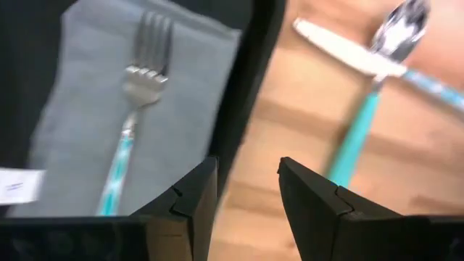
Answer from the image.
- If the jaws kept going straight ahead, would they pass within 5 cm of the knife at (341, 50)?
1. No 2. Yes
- 1
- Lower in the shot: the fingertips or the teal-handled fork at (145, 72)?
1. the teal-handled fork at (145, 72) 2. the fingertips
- 2
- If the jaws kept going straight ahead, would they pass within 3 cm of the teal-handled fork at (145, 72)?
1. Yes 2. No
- 2
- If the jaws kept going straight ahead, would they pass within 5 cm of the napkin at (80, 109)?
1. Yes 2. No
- 2
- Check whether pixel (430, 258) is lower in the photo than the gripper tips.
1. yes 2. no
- 1
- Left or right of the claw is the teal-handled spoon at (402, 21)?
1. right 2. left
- 1
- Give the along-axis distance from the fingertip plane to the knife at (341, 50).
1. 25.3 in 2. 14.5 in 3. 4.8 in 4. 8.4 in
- 3
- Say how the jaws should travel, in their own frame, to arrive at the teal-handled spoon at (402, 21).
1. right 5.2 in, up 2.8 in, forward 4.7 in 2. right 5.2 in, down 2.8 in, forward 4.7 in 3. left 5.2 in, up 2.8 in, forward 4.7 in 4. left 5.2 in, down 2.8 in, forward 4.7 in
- 1
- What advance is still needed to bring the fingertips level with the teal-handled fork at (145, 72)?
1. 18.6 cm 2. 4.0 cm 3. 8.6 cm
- 3
